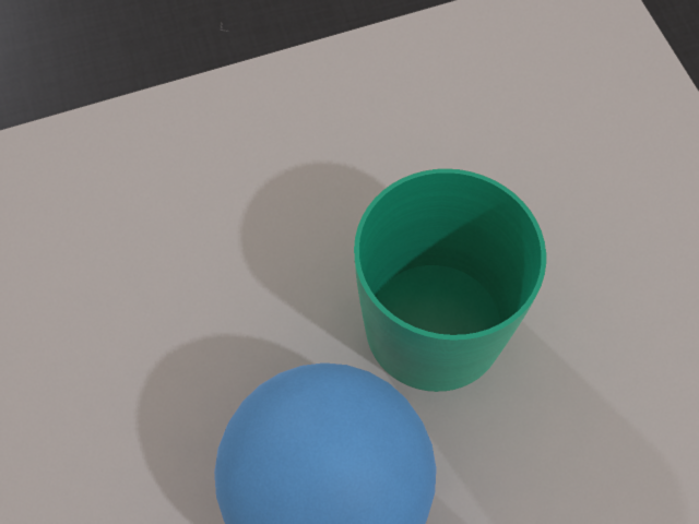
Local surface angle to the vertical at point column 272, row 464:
66 degrees
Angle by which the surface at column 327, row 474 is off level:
13 degrees
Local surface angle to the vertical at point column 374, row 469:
65 degrees
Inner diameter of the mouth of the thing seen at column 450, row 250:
2 in
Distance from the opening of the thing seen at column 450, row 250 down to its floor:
2 in
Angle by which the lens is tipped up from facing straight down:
27 degrees
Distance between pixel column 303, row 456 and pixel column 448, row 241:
4 in
